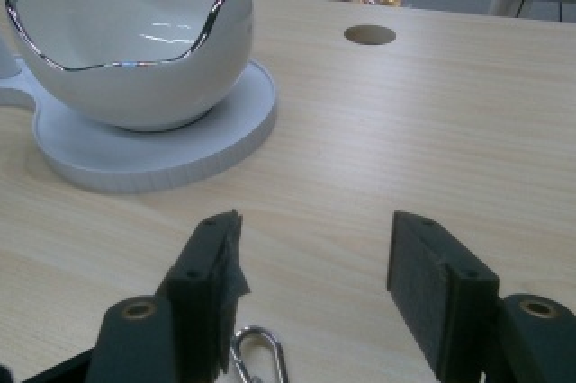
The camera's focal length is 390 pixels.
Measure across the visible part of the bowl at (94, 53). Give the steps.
True span ≈ 11.5 cm
Edge pixels: (27, 65), (245, 65)
Apparent span = 245 - 27 = 218 px
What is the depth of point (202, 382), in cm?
7.4
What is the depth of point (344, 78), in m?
0.322
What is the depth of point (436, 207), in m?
0.218
